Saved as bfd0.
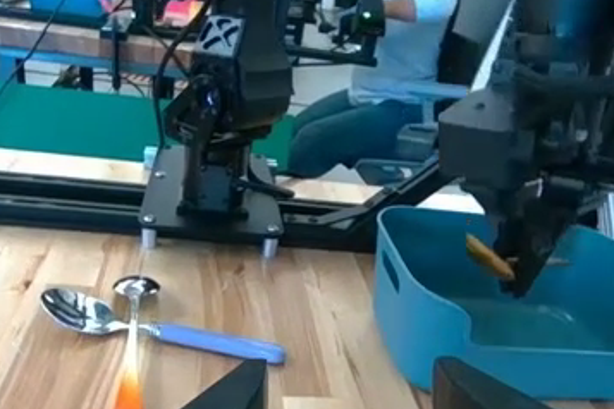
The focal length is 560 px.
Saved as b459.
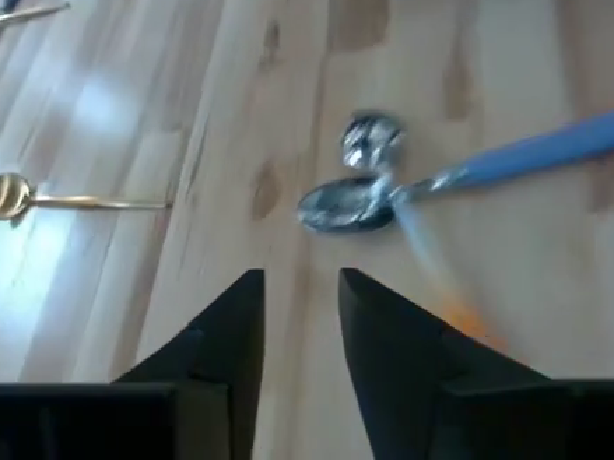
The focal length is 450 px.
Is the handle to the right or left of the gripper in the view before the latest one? left
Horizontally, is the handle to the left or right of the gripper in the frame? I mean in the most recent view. right
